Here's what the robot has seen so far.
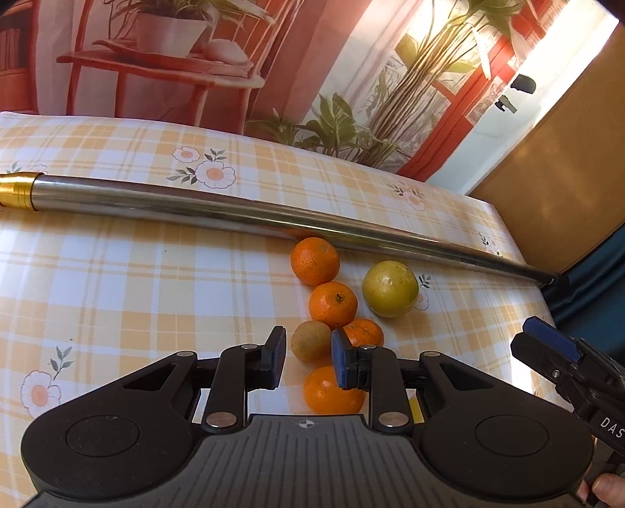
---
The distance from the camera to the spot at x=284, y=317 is 20.4 centimeters.
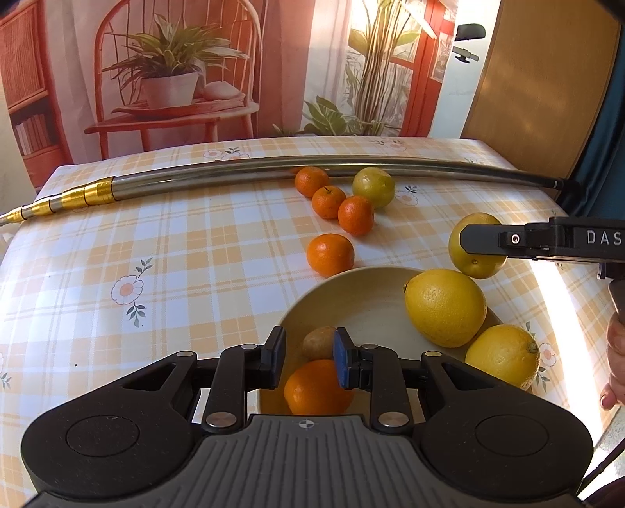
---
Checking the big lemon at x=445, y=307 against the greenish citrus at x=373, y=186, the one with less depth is the big lemon.
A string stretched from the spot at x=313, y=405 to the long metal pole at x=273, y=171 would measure 25.6 centimeters.
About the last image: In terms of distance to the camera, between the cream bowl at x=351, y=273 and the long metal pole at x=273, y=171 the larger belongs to the long metal pole.
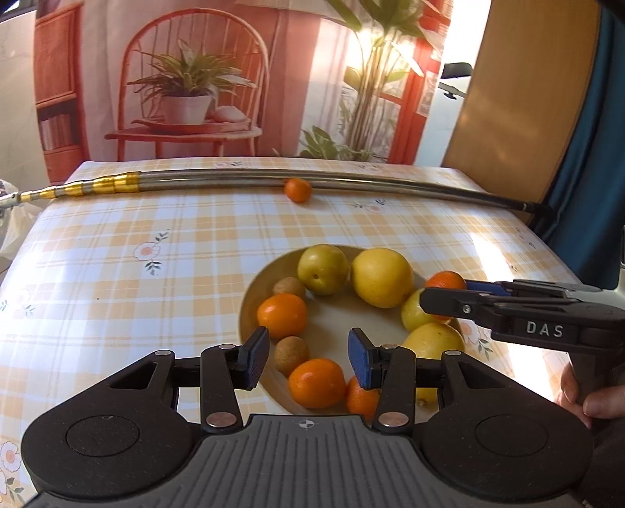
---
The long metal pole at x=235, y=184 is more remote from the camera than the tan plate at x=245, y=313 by 18.3 centimeters.
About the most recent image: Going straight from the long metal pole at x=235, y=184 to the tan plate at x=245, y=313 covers 24.3 centimeters.
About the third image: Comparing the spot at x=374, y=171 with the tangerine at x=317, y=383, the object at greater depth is the spot at x=374, y=171.
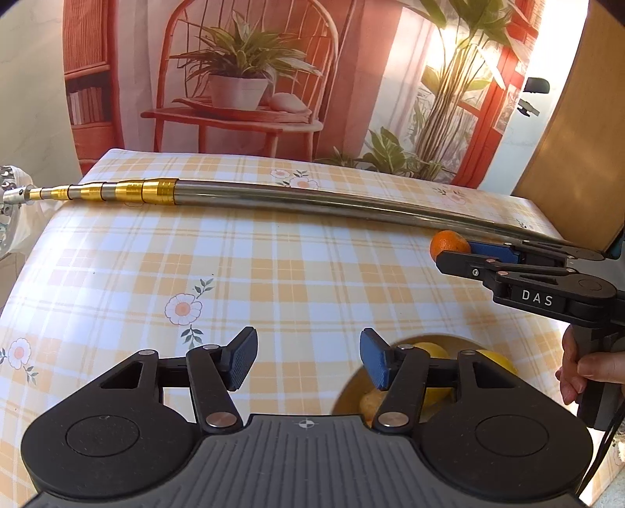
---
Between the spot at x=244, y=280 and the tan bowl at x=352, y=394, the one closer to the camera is the tan bowl at x=352, y=394.
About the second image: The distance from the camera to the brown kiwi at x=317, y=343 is 17.2 centimeters.
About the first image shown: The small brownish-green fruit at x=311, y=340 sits 17.9 centimeters from the camera.
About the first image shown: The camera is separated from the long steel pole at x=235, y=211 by 20.6 centimeters.
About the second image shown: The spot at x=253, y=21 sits 47.4 centimeters from the camera.
